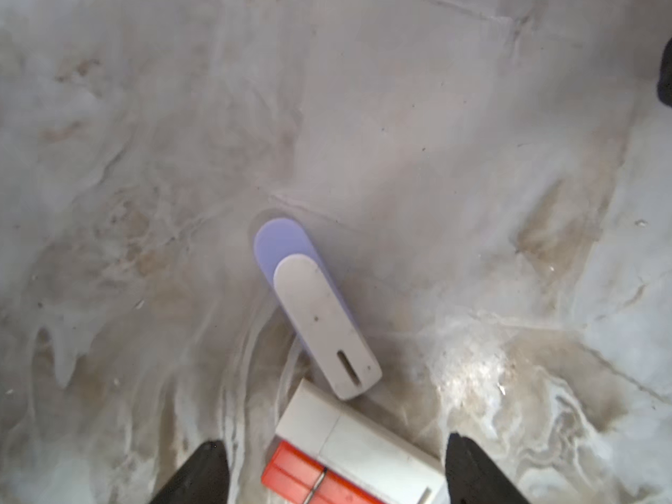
displacement to the rounded lavender-and-white flash drive at column 314, row 310, fingertip origin, gripper axes
[centimeters] Tell me briefly.
=> About 0.8 centimeters to the left, 1.9 centimeters up and 3.3 centimeters forward.
How far apart are the jaw tips and the rectangular red-and-white USB flash drive at column 347, row 469, in centimeters? Tell me briefly.
=> It's 2.2 centimeters.
